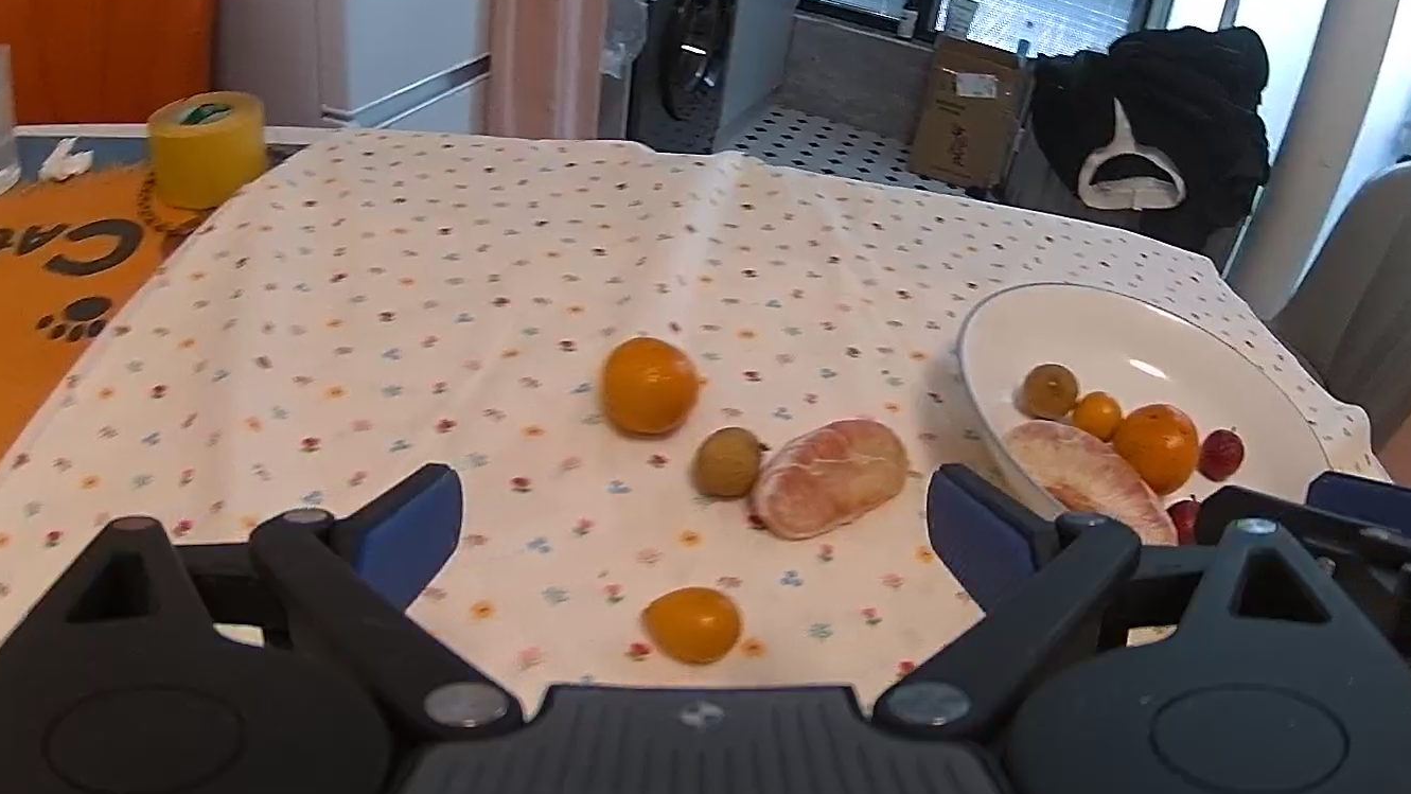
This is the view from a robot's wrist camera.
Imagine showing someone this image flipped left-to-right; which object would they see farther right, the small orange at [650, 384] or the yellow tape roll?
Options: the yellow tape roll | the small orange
the yellow tape roll
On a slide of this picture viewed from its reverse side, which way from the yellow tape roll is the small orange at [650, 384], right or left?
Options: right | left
left
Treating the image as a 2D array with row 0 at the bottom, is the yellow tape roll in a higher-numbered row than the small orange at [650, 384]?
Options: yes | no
yes
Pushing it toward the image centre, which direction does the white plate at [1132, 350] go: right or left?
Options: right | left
left
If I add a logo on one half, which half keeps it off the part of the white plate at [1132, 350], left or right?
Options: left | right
left
